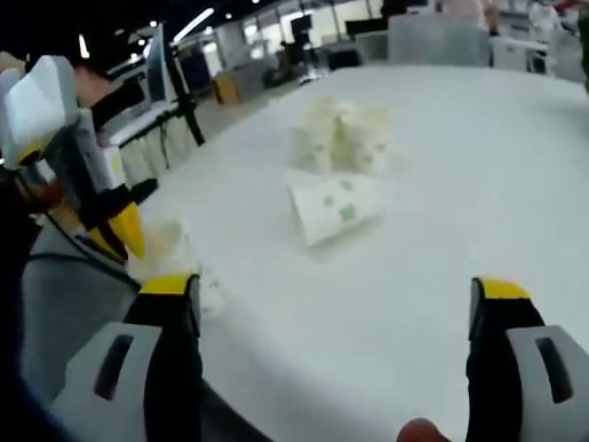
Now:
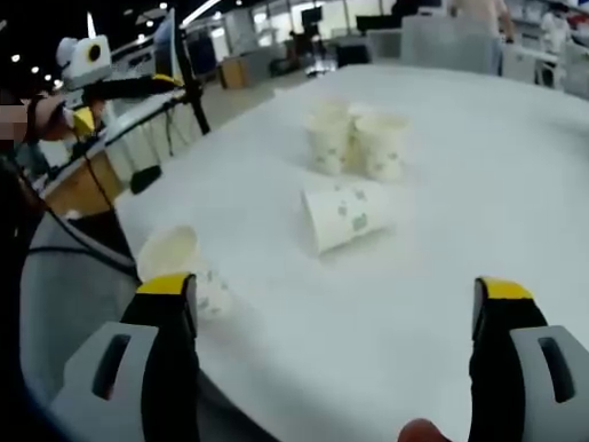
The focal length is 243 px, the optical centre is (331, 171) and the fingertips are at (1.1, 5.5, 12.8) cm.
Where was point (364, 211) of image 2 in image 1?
[353, 202]
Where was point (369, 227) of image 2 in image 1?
[359, 218]
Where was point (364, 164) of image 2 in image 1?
[352, 158]
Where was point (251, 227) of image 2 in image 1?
[243, 227]
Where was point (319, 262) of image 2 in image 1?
[310, 257]
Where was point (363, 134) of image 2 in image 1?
[349, 128]
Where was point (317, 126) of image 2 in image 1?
[303, 124]
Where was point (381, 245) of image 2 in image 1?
[372, 237]
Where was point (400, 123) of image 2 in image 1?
[385, 115]
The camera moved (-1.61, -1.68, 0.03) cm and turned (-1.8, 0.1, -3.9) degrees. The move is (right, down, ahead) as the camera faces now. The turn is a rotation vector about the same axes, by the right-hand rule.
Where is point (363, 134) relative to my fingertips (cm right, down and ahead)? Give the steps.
Match in image 1: (349, 128)
Lens distortion: small
Without the rotation = (349, 128) rotated by (1.8, -0.1, 3.9) degrees = (352, 121)
Disparity in y = 121 - 134 = -13 px
Pixels from centre = 121 - 171 = -50 px
Depth = (focal length · move down - pixels from centre · move ahead) / disparity = (243 · (-1.68) - (-50) · 0.03) / (-13) = (-408.24 - (-1.5)) / (-13) = -406.74 / (-13) = 31.3 cm
Right of the camera ≈ 4.2 cm
Down from the camera ≈ -4.9 cm
From the fingertips = (right, down, depth) - fingertips = (4.2, -4.9, 31.3) - (1.1, 5.5, 12.8) = (3.1, -10.4, 18.5) cm
Between the fingers? no
